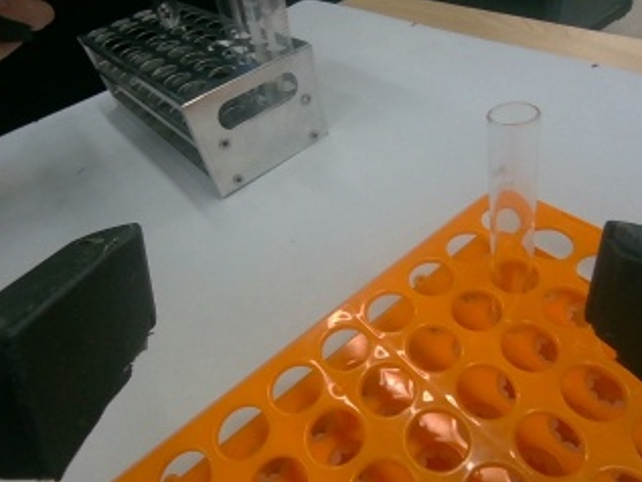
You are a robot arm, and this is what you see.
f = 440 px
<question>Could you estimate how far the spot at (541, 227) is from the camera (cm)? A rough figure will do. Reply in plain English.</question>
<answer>Estimated at 18 cm.</answer>
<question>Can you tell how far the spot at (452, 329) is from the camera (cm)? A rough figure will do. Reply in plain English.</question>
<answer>I'd say 16 cm.</answer>
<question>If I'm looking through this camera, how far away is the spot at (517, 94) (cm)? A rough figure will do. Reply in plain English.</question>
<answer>Somewhere near 34 cm.</answer>
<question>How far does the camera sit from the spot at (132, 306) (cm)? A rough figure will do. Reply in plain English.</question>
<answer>Roughly 8 cm.</answer>
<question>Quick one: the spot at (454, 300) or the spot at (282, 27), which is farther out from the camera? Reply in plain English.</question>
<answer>My answer is the spot at (282, 27).</answer>
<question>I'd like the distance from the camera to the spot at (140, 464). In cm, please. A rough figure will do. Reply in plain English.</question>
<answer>Its depth is about 15 cm.</answer>
